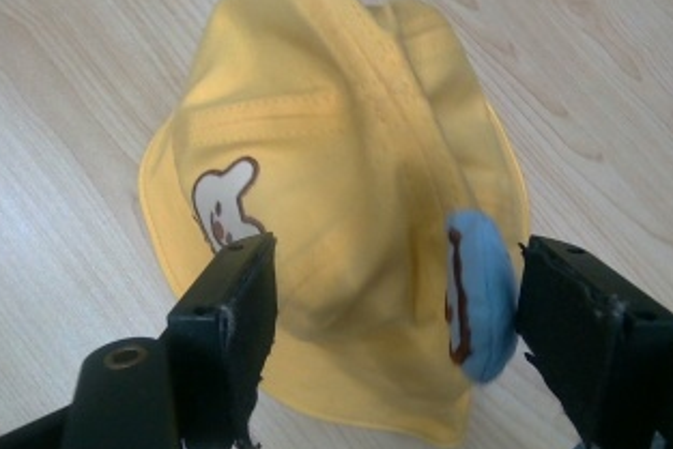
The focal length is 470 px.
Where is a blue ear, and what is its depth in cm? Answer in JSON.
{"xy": [480, 297], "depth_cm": 9.4}
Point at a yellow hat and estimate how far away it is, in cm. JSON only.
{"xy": [327, 142], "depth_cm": 15.3}
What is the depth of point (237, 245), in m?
0.097
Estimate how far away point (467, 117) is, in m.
0.188
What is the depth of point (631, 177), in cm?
28.0
